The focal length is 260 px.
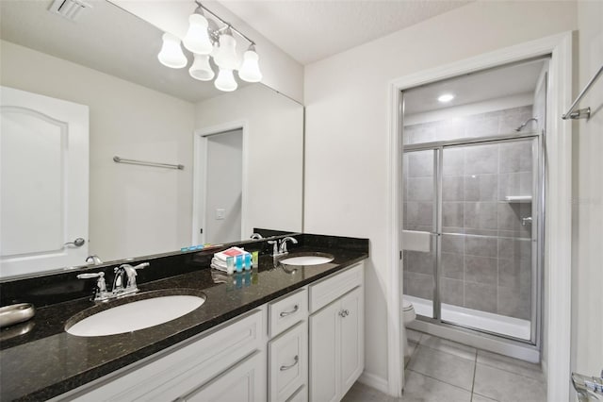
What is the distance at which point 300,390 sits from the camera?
1.21 m

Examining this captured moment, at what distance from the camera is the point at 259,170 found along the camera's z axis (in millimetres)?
1901

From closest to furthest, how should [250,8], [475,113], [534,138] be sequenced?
[250,8] → [534,138] → [475,113]

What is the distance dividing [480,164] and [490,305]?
154cm

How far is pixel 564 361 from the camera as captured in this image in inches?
48.5

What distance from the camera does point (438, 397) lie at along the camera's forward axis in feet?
5.45

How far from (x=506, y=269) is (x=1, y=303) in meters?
3.69

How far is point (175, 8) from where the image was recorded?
1.30 metres

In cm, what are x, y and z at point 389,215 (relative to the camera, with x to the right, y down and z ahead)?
(59, 10, 173)

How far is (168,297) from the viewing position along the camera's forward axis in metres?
1.08

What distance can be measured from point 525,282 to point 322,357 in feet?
8.22

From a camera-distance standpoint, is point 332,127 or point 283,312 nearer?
point 283,312

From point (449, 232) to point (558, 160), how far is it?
1.99m

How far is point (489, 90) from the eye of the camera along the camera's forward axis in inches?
102

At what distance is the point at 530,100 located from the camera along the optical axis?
2635 millimetres

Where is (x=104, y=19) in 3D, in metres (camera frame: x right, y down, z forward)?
(-0.84, -0.77, 1.09)

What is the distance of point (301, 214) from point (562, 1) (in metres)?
1.90

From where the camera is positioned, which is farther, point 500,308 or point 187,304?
point 500,308

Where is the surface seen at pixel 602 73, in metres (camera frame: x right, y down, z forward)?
(0.97, -0.41, 0.83)

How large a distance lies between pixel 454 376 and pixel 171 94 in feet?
8.51

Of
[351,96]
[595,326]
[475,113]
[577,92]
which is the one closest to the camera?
[595,326]

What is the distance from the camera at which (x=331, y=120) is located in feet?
6.59

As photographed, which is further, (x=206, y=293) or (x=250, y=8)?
(x=250, y=8)
